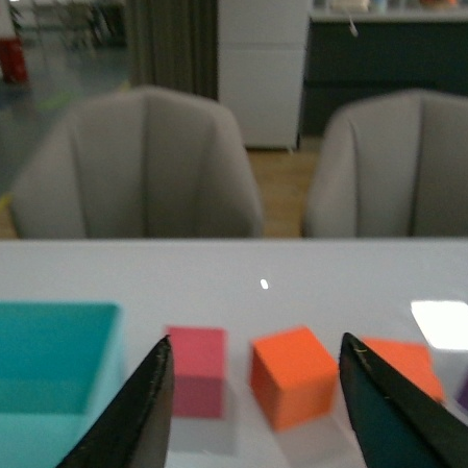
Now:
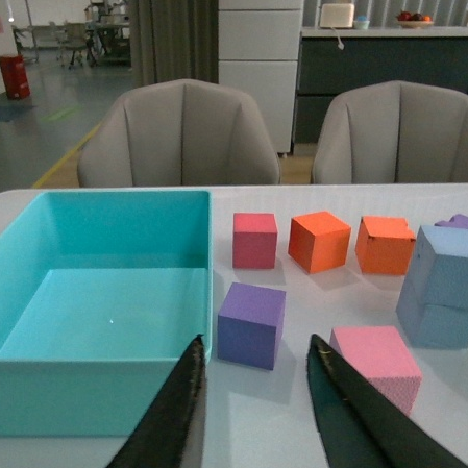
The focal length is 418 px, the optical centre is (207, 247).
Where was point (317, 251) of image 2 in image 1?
[285, 408]
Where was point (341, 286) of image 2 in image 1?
[321, 460]
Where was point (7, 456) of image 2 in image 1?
out of view
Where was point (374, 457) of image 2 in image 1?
on the gripper
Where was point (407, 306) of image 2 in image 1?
out of view
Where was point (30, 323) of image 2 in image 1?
out of view
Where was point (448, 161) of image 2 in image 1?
out of view
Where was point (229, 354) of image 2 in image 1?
out of view
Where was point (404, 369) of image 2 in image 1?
out of view
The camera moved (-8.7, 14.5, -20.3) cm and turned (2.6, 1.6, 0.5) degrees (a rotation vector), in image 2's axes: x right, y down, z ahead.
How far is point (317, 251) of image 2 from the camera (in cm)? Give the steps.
In image 1: (285, 408)
Lens distortion: small
Corrected for the turn = (285, 408) rotated by (-2.6, -1.6, -0.5) degrees = (276, 429)
Shift in y = 429 − 251 = 178 px
Pixels from centre = 429 − 247 = 182 px
Depth = (focal length × move down − pixels from centre × move ahead) / shift = (418 × 14.5 − 182 × (-20.3)) / 178 = (6061 − (-3694.6)) / 178 = 9755.6 / 178 = 54.8 cm
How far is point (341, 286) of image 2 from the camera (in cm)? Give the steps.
In image 1: (321, 460)
Lens distortion: small
Corrected for the turn = (321, 460) rotated by (-2.6, -1.6, -0.5) degrees = (313, 482)
Shift in y = 482 − 286 = 196 px
Pixels from centre = 482 − 247 = 235 px
Depth = (focal length × move down − pixels from centre × move ahead) / shift = (418 × 14.5 − 235 × (-20.3)) / 196 = (6061 − (-4770.5)) / 196 = 10831.5 / 196 = 55.3 cm
